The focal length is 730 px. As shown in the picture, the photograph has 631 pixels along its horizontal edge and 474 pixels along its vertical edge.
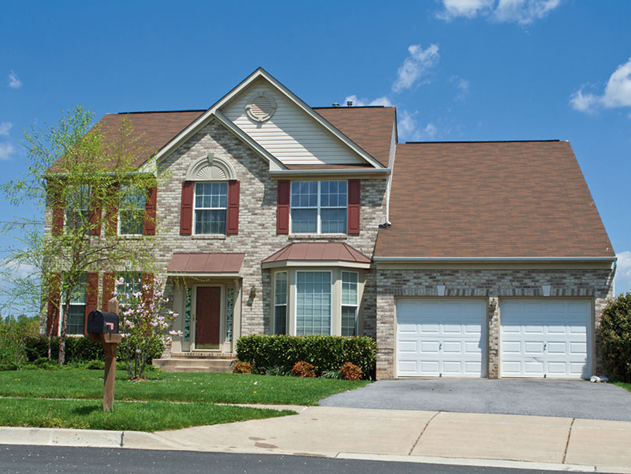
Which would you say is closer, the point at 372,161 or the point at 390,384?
the point at 390,384

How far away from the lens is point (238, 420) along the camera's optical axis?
1103cm

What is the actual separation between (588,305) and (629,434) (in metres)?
9.41

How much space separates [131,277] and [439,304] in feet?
30.1

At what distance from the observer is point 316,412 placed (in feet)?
40.0

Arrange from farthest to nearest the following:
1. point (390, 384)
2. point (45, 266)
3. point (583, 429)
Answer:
point (45, 266) > point (390, 384) > point (583, 429)

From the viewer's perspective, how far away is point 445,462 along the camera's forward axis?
8.85 metres

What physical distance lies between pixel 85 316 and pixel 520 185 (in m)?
14.1

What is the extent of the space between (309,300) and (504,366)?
5619mm

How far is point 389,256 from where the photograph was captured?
19.8 m

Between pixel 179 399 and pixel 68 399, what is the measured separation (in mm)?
1934

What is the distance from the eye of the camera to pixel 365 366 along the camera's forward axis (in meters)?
19.8

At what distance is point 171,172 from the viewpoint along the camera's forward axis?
73.2 feet

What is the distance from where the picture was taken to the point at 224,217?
22283 millimetres

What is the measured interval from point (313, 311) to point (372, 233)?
2941 millimetres

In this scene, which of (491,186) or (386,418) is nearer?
(386,418)

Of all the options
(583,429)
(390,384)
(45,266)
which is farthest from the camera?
(45,266)

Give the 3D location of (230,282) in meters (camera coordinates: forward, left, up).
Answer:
(22.00, 2.58, -1.37)

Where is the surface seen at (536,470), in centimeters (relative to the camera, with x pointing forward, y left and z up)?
(844, -257, -270)

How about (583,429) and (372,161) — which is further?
(372,161)

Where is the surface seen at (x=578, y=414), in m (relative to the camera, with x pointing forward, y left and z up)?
(12.33, -4.46, -3.00)

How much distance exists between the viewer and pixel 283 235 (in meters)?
21.9

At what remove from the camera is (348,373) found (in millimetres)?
19281
